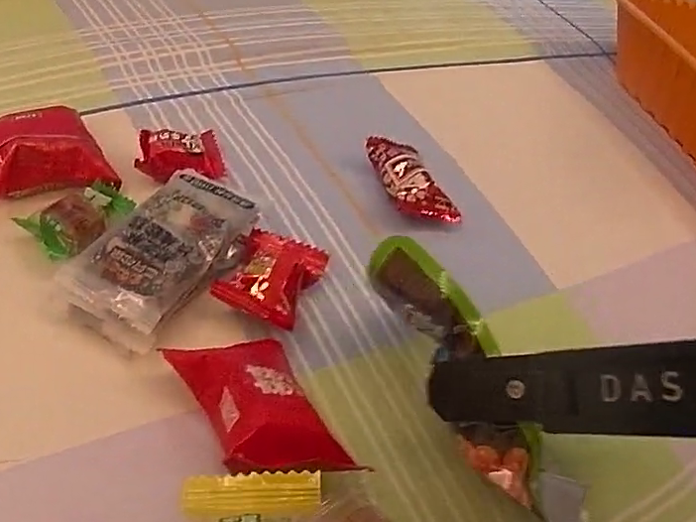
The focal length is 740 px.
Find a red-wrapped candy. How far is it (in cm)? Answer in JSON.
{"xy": [250, 395], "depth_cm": 22.4}
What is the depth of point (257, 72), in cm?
38.2
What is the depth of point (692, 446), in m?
0.27
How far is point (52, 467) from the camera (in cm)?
23.2
